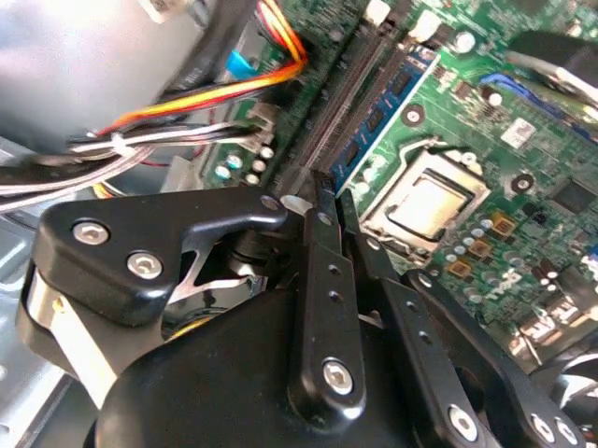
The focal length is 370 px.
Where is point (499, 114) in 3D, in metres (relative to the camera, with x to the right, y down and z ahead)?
(0.101, -0.054, 0.184)

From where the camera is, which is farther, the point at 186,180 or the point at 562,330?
the point at 562,330

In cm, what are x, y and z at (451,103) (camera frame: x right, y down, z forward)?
(7.6, -5.9, 18.3)

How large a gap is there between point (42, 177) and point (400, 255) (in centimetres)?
19.0

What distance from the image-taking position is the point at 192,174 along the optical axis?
225mm

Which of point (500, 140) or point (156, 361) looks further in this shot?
point (500, 140)

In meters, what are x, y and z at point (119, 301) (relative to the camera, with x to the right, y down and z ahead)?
(-0.033, 0.015, 0.069)

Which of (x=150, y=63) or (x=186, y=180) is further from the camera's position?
(x=186, y=180)

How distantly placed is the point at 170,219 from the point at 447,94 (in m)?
0.15

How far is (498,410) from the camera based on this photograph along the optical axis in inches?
3.41

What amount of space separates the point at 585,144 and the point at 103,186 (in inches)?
9.94

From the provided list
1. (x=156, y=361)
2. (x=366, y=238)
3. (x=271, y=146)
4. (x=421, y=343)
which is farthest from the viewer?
(x=271, y=146)

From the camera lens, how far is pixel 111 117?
21.7cm

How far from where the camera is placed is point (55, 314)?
7.5cm

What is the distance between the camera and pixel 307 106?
0.19m

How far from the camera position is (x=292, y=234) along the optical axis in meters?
0.12

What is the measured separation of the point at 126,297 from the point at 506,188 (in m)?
0.20

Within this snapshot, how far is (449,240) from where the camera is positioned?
0.727ft

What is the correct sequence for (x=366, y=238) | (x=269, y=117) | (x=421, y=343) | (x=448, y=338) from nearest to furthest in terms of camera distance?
(x=421, y=343), (x=448, y=338), (x=366, y=238), (x=269, y=117)

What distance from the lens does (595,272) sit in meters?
0.22

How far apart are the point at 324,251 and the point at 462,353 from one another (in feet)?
0.15

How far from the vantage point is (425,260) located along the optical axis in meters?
0.23

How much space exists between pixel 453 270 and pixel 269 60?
0.540ft
